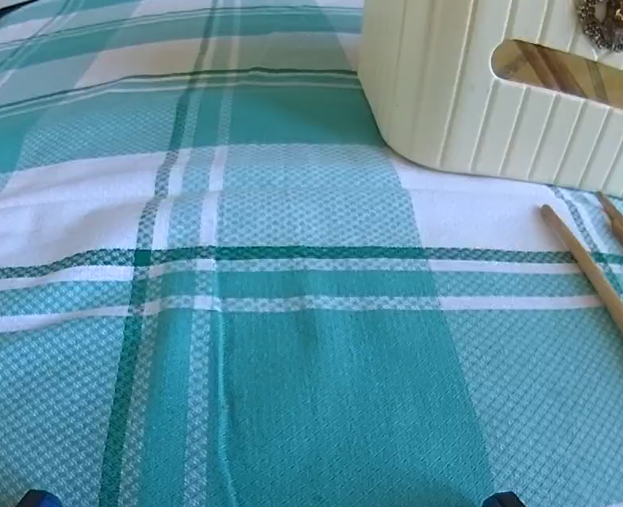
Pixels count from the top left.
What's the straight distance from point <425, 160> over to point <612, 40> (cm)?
I get 10.0 cm.

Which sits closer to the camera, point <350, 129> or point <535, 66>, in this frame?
I'd say point <535, 66>.

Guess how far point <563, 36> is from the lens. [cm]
Close to 16.1 cm.

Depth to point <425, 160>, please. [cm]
That's 20.6 cm.

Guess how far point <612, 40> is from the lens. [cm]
The depth is 15.7 cm.

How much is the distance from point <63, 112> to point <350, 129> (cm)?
~15.6 cm

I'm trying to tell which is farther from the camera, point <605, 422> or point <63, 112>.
Point <63, 112> sits farther back.

